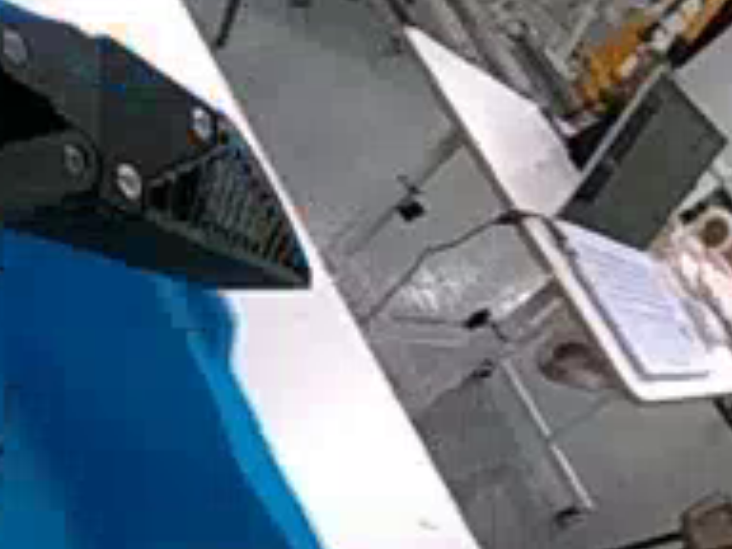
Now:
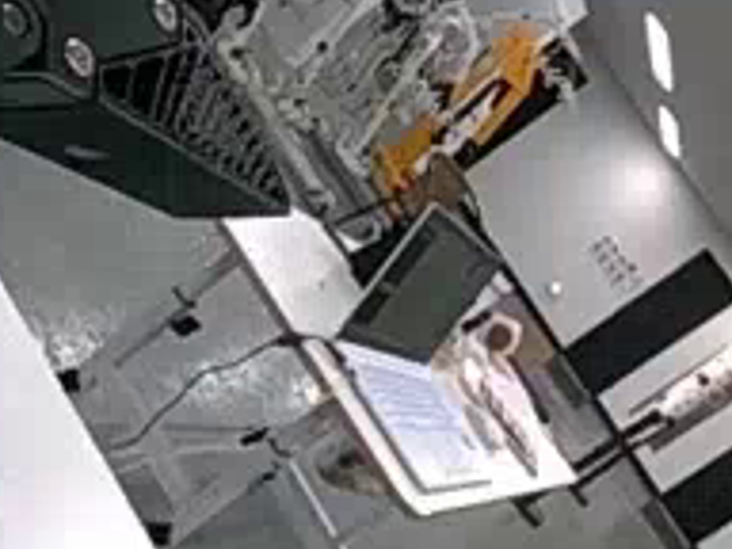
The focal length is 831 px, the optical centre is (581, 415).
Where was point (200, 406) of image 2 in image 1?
[421, 304]
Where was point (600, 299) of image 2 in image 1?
out of view
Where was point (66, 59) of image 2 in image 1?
moved
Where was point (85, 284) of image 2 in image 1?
[320, 186]
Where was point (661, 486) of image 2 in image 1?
out of view
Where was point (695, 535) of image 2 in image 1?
out of view
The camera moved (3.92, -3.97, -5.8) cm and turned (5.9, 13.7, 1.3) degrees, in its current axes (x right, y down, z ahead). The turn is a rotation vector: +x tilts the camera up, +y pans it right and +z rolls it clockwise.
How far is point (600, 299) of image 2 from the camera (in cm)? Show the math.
Same point in image 1: out of view, so can't triangulate
Estimated depth ≈ 918.9 cm
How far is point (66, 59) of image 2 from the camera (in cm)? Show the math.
Same point in image 1: it moved, so can't triangulate
Estimated depth ≈ 12.4 cm
